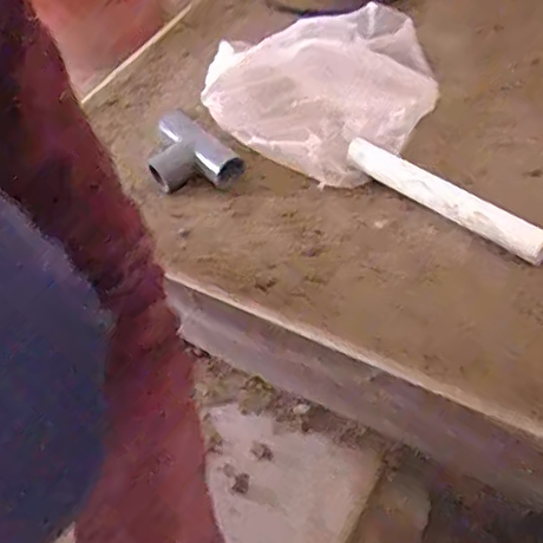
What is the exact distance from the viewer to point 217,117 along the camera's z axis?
20.64 inches

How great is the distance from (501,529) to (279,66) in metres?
0.364

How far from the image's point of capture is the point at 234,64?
524 mm

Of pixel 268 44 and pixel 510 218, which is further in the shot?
pixel 268 44

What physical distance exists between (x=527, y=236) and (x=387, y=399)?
0.139 meters

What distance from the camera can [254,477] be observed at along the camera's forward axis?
467 mm

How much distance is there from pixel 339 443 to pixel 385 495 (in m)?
0.046

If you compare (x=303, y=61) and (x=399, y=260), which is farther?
(x=303, y=61)

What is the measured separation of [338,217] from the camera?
19.04 inches

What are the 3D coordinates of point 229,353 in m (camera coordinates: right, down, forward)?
(-0.031, 0.061, 0.500)

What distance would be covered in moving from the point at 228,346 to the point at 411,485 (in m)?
0.161

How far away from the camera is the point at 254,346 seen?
47.3 centimetres

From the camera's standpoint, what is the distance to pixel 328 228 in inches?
18.97

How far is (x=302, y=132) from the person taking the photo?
50.4 cm

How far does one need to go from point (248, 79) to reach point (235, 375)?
23.2cm

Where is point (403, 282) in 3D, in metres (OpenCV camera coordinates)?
(0.089, 0.008, 0.450)

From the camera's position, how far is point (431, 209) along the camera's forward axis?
18.28 inches

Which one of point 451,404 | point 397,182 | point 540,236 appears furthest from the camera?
point 397,182

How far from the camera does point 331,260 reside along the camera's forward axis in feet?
1.535

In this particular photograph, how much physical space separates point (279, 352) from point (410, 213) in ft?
0.444

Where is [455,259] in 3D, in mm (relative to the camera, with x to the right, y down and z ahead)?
(124, -8, 447)

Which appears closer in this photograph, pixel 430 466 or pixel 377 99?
pixel 430 466

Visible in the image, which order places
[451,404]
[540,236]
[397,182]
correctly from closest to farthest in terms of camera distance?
[451,404] → [540,236] → [397,182]
